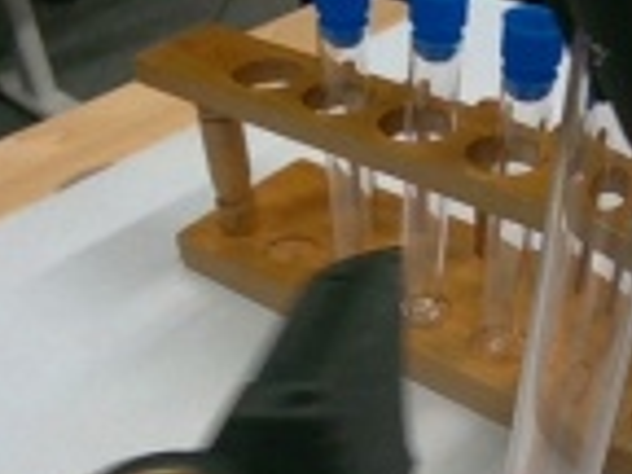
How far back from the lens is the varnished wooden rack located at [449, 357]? 29.8 centimeters
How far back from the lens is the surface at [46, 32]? 218.9 centimeters
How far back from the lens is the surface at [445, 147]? 26.4 centimeters
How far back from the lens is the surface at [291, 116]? 29.0 centimeters
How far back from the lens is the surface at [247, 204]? 36.2 centimeters
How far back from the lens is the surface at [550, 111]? 24.6 centimeters
